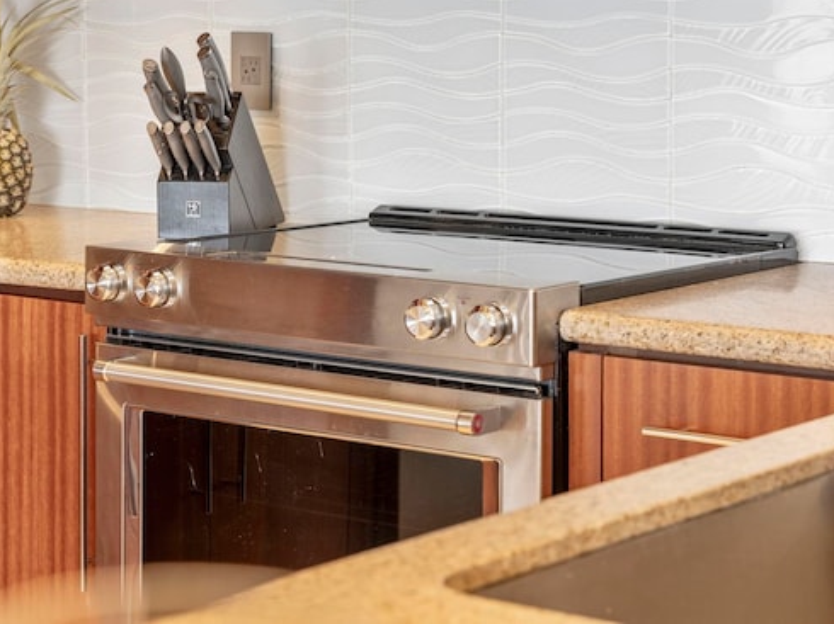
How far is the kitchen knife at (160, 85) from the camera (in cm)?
274.6
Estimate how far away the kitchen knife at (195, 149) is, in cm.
277.1
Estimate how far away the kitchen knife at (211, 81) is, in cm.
279.9
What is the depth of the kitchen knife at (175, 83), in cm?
278.7
